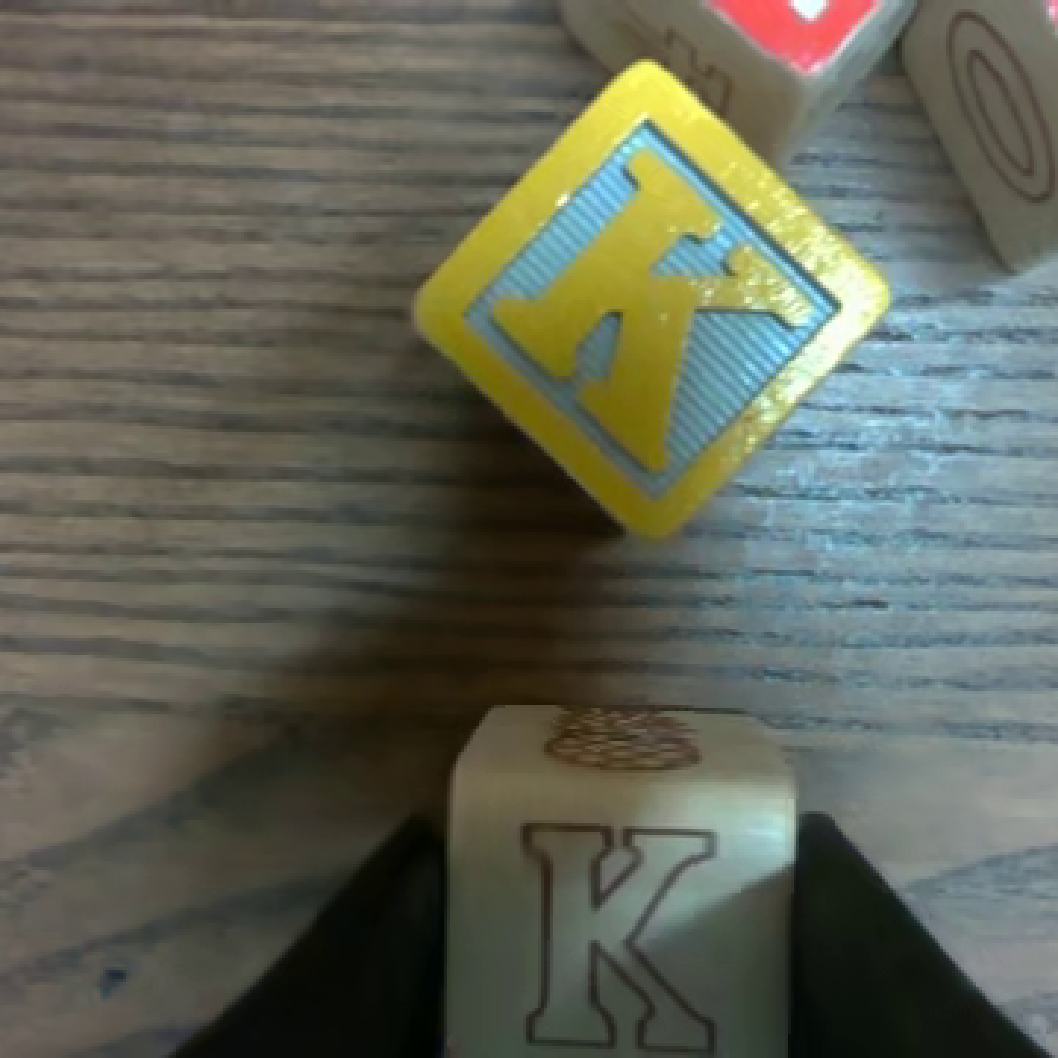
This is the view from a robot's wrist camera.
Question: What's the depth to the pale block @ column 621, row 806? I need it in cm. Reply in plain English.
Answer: The range from the camera to the pale block @ column 621, row 806 is 8.2 cm.

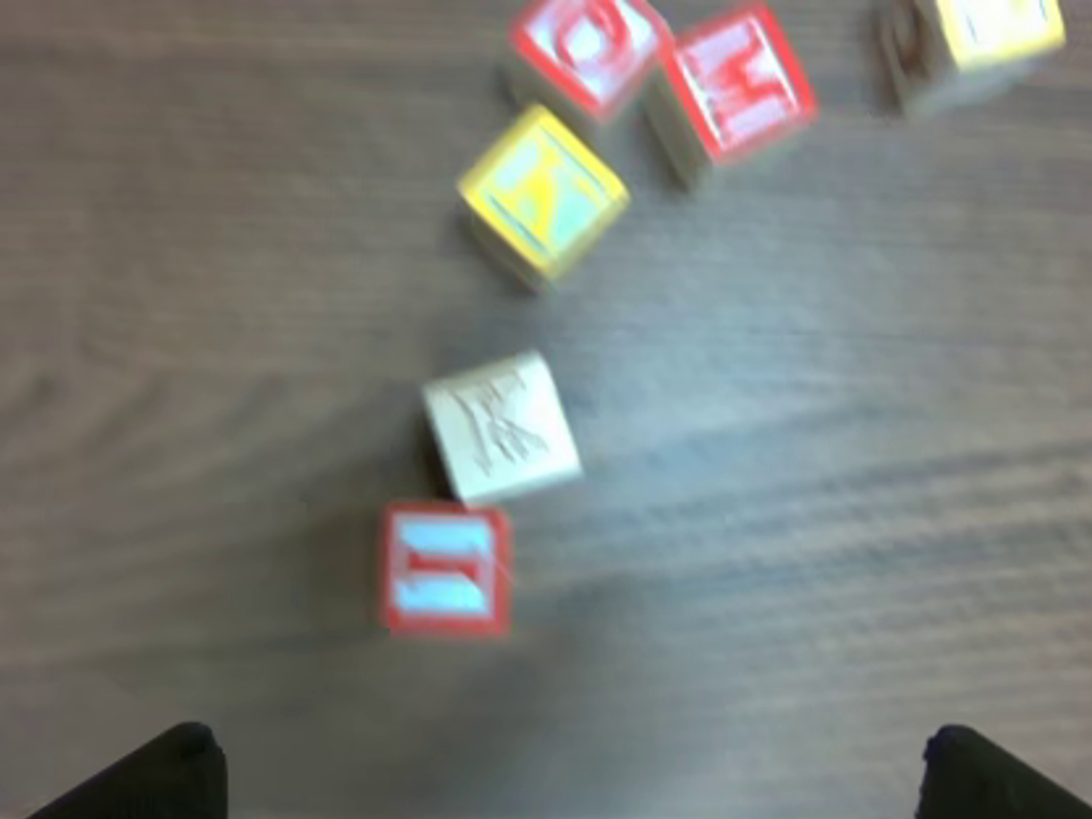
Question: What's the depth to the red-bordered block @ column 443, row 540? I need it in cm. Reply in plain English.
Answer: The range from the camera to the red-bordered block @ column 443, row 540 is 20.3 cm.

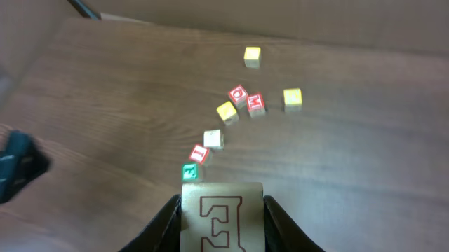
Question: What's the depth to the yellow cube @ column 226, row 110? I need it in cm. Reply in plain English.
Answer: The range from the camera to the yellow cube @ column 226, row 110 is 42.7 cm.

